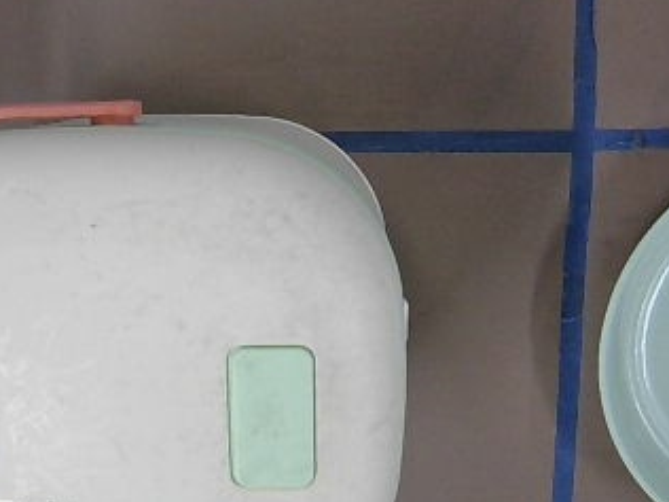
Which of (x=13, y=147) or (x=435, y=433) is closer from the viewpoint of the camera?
(x=13, y=147)

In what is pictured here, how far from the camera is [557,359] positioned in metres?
0.47

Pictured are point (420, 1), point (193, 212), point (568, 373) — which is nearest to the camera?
point (193, 212)

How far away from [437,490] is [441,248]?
12.4 centimetres

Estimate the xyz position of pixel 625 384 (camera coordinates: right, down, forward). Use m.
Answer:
(0.135, 0.062, 0.459)

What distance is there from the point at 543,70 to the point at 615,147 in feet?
0.16

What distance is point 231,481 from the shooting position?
0.29 meters

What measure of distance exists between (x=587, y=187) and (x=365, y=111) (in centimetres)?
10.9

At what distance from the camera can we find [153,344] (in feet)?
0.94

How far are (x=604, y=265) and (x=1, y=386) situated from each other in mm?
288

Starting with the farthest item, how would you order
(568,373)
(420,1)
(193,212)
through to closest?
(568,373), (420,1), (193,212)

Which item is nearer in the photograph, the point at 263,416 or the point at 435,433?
the point at 263,416

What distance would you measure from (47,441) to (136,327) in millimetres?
47

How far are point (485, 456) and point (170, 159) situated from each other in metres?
0.27

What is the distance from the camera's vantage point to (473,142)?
45.5cm

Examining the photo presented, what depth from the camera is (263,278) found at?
0.28 m

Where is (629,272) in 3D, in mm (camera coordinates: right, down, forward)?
(132, 10, 443)

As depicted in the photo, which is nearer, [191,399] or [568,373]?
[191,399]

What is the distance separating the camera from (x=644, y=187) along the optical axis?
457 millimetres

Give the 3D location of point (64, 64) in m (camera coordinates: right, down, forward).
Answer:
(-0.126, -0.087, 0.455)

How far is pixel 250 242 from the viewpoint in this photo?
28.2 cm

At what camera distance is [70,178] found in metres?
0.28

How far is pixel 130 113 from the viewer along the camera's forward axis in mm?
320
